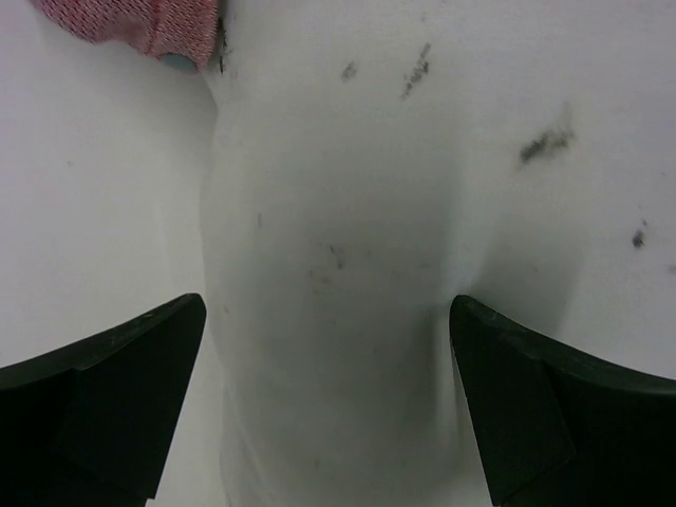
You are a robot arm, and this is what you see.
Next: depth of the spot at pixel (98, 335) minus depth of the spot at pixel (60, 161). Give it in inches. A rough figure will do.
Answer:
-6 inches
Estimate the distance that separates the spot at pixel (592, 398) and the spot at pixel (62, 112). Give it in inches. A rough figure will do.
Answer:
12 inches
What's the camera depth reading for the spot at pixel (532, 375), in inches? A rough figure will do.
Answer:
3 inches
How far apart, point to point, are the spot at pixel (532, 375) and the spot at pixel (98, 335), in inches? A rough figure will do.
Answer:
4 inches
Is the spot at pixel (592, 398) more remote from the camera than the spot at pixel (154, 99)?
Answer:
No
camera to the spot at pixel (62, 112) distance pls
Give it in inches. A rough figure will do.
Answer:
10 inches
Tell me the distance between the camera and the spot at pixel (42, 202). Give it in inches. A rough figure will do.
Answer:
10 inches
